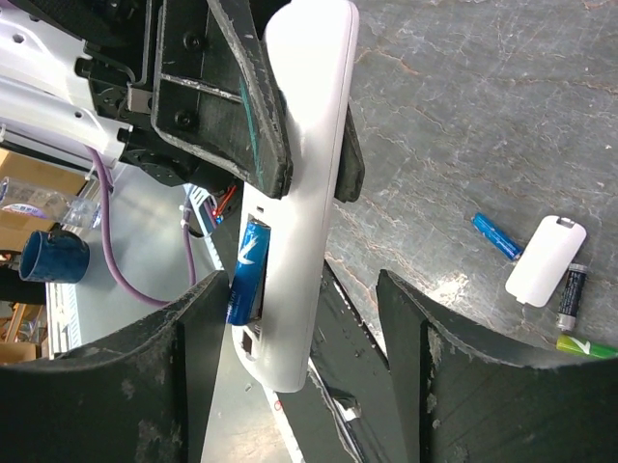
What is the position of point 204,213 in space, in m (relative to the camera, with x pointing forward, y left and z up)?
(0.516, 0.141, 0.025)

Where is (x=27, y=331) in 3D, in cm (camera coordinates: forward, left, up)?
(277.5, 208.0, -73.9)

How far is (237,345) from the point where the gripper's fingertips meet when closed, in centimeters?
4.1

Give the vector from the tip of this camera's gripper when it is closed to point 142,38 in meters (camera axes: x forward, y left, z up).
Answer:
(0.083, 0.100, 0.139)

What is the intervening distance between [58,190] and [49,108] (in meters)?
0.44

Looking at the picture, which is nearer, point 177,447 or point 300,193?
point 177,447

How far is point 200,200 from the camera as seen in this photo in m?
0.53

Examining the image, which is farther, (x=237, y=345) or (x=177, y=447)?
(x=237, y=345)

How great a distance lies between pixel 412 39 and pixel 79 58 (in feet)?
0.96

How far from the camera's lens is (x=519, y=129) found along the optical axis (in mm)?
287

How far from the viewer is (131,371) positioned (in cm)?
6.6

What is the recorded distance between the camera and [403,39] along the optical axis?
0.38 meters

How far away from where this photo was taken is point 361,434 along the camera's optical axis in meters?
0.30

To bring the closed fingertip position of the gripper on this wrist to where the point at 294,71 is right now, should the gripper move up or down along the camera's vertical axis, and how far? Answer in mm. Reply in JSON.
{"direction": "up", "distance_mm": 67}

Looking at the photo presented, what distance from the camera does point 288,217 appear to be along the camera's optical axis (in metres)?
0.13

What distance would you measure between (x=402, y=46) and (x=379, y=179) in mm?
140

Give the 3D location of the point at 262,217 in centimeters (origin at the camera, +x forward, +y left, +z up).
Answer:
(13.8, 1.6, 0.5)

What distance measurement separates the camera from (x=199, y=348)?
10.7 cm

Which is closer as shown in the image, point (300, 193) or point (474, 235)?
point (300, 193)

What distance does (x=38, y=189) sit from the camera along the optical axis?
0.66 meters

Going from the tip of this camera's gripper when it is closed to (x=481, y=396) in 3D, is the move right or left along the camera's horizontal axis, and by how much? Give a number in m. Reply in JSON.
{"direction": "right", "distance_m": 0.032}

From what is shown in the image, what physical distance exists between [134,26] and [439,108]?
0.809 feet

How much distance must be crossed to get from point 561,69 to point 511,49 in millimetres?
45

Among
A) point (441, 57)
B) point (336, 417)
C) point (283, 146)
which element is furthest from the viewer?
point (441, 57)

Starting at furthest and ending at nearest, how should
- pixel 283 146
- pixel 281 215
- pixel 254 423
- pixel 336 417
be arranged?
pixel 254 423
pixel 336 417
pixel 281 215
pixel 283 146

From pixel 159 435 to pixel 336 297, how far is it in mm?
280

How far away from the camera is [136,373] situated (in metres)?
0.07
